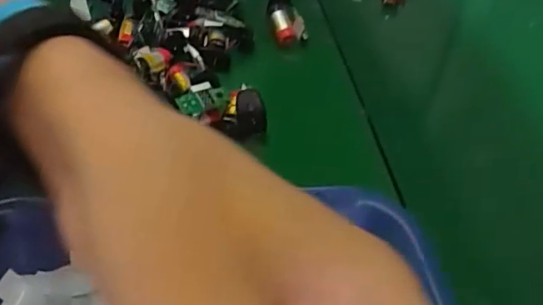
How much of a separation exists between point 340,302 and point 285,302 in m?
0.012

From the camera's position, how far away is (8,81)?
0.498 feet

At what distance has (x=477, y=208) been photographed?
3.307 ft

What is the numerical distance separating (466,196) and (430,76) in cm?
24.0

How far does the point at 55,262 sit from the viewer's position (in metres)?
0.289

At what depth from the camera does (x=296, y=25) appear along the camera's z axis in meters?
0.477

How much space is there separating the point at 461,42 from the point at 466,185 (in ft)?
0.853

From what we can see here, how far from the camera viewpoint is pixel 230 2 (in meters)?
0.484

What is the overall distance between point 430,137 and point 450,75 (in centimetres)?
11.8

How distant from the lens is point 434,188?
1008mm

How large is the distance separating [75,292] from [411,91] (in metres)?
0.736

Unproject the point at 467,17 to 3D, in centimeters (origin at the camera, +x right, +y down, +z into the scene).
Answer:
(29.6, -20.7, 86.6)

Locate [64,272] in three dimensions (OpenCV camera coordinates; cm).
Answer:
(-11.3, 6.6, 29.0)

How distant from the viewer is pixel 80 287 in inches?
11.06

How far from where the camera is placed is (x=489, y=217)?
1.011 meters

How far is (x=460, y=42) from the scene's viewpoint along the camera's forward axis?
88.6 cm

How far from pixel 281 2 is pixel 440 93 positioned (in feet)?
1.732

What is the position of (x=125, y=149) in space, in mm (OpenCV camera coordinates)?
(-36, -1, 132)
